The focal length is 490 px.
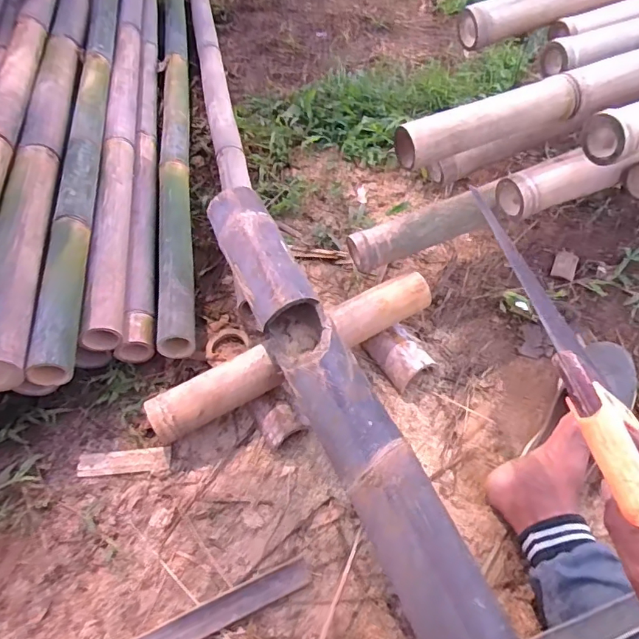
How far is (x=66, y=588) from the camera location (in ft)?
2.17

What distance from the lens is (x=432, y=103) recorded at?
1.29 meters

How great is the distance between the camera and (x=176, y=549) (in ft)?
2.24

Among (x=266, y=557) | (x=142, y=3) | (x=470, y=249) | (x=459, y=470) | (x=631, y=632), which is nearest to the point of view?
(x=631, y=632)

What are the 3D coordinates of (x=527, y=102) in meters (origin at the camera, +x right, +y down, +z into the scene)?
(0.305, -0.319, 0.702)

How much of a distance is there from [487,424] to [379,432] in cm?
26.3

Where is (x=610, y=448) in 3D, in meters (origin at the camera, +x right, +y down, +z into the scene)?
(0.204, 0.090, 0.344)

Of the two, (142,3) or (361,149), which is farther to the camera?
(142,3)

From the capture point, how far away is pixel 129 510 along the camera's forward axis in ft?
2.33

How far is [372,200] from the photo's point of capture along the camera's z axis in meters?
1.15

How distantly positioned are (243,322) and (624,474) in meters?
0.71

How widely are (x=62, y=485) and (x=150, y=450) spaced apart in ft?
0.43

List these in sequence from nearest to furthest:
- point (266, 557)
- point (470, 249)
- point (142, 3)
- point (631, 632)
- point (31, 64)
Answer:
point (631, 632) < point (266, 557) < point (470, 249) < point (31, 64) < point (142, 3)

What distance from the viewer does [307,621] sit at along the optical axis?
63.9 centimetres

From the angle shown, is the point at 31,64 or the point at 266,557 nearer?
the point at 266,557

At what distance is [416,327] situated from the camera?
2.983 feet

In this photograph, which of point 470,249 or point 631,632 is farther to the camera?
point 470,249

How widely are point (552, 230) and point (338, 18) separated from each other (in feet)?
4.01

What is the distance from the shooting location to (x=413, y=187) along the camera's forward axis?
1.17 m

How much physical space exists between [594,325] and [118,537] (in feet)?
2.82

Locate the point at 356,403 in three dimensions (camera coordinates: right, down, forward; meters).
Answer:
(0.048, 0.108, 0.632)

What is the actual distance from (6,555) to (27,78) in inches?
40.42

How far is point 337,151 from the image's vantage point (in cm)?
126.0
